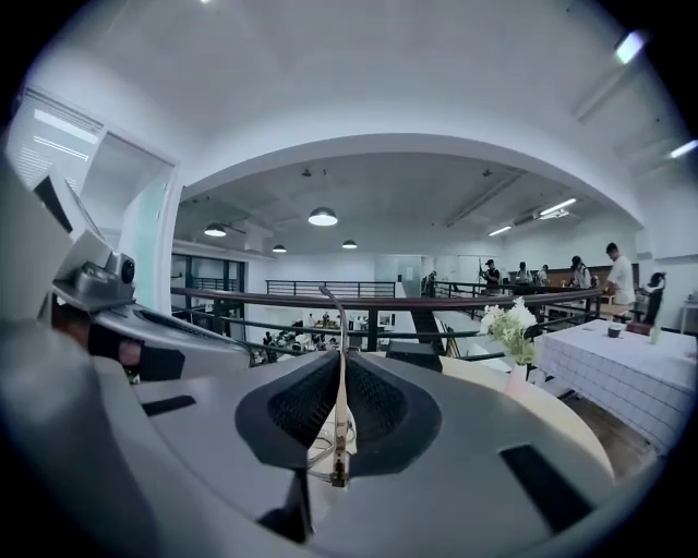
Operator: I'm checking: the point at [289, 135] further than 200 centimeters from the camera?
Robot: Nope
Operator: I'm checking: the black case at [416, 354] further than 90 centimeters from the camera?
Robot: Nope
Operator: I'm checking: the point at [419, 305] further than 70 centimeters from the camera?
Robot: Yep
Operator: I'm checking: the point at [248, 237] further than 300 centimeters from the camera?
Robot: Yep
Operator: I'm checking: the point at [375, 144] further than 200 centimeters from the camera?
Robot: Nope
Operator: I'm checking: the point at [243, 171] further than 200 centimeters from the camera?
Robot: Nope
